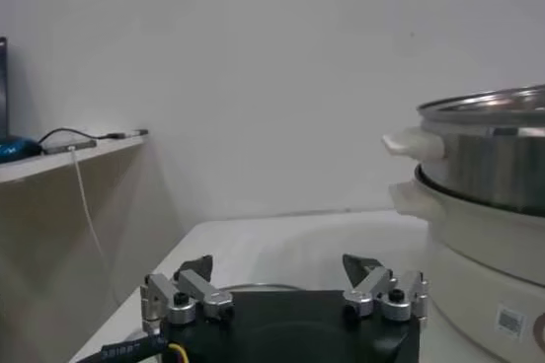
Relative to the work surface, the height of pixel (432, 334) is 0.000 meters.
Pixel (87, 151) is 0.213 meters above the work surface.
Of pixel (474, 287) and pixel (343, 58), pixel (474, 287) is lower.
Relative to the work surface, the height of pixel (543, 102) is 0.192 meters.
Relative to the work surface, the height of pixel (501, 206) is 0.146 meters.
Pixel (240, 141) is 0.171 meters above the work surface.
